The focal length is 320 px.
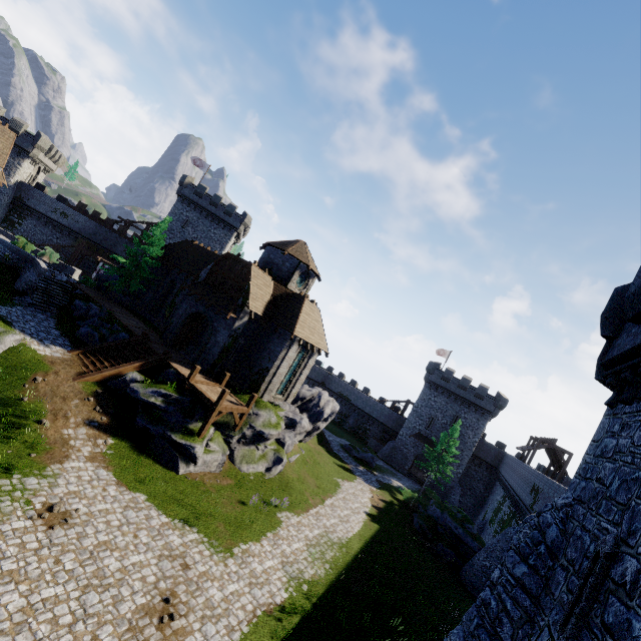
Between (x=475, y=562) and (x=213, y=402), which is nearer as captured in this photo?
(x=213, y=402)

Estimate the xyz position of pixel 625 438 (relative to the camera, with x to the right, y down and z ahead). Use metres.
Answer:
(7.03, 2.71, 7.38)

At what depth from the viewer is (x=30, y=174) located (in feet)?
151

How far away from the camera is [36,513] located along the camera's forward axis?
1137cm

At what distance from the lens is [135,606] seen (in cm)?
1022

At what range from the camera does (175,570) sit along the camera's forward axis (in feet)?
40.0

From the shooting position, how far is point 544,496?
20.5 metres

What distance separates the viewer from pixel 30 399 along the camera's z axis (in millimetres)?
15789

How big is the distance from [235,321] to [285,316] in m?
4.07

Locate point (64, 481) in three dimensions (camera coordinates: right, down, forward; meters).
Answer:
(-10.62, 6.67, 13.30)

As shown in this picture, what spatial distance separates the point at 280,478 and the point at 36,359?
17.0m

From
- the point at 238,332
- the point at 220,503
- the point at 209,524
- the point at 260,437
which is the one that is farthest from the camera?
the point at 238,332

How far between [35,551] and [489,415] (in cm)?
4936

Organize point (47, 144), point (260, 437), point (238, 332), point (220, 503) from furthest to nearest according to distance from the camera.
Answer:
point (47, 144) > point (238, 332) > point (260, 437) > point (220, 503)

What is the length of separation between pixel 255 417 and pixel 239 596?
11.1 meters

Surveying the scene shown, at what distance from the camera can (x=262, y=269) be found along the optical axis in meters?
28.7

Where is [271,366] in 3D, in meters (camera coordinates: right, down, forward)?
(-3.80, 3.56, 25.06)

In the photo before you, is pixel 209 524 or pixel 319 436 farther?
pixel 319 436

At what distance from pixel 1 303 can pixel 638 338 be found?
32.3m

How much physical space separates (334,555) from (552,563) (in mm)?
14352

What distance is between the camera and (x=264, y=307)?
25.9m

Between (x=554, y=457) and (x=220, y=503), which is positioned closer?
(x=220, y=503)

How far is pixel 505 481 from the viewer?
118 ft
